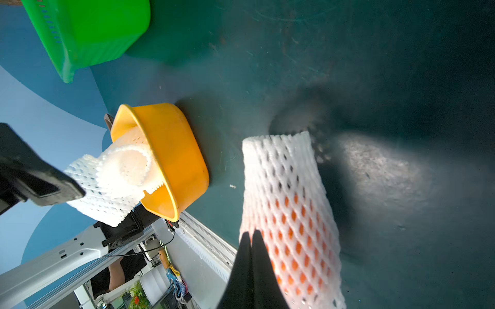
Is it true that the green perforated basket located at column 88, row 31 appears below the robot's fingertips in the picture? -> no
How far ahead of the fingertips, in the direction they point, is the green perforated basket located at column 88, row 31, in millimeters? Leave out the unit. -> 140
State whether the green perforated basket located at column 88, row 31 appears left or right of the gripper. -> left
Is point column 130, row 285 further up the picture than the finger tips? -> no
